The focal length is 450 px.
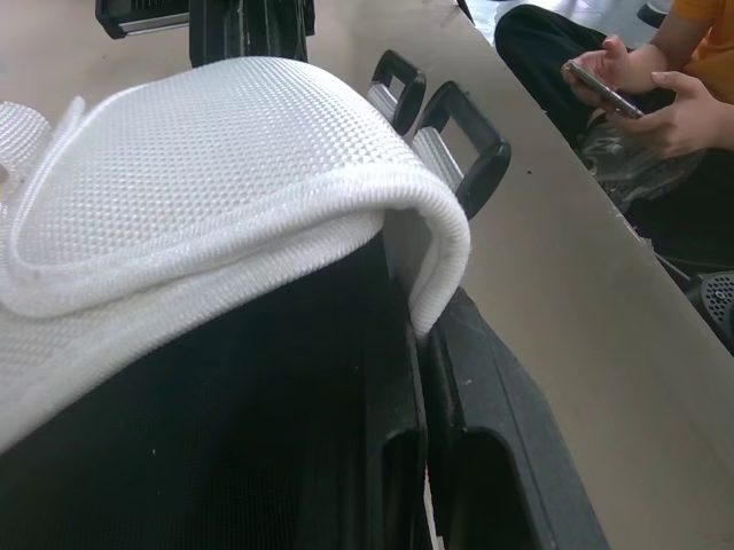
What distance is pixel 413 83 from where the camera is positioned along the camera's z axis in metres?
0.134

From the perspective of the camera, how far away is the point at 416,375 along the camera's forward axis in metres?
0.062

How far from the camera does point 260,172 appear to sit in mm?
62

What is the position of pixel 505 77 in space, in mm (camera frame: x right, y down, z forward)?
(88, -127, 289)

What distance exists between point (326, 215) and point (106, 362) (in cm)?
3.3

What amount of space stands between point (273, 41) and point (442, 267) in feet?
0.307

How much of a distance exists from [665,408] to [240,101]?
0.461ft

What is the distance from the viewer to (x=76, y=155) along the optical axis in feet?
0.246

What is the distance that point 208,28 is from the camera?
0.403 feet

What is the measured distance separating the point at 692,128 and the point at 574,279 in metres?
0.551

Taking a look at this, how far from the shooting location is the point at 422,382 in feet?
0.216

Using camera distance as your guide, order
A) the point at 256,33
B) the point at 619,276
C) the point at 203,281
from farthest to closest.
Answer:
the point at 619,276 → the point at 256,33 → the point at 203,281

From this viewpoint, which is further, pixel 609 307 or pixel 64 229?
pixel 609 307

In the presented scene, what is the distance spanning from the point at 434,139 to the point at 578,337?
0.279ft

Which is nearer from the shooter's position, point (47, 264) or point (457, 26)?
point (47, 264)

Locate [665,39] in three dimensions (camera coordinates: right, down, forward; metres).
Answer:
(0.507, -0.402, 0.762)

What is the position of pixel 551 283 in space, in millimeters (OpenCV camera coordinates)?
(66, 3, 163)

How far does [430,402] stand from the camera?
0.063 metres

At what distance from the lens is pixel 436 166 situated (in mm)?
98

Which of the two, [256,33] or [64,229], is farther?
[256,33]

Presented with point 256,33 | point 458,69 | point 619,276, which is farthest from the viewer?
point 458,69

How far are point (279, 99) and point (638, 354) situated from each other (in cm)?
13.4

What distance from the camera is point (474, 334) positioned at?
0.224ft
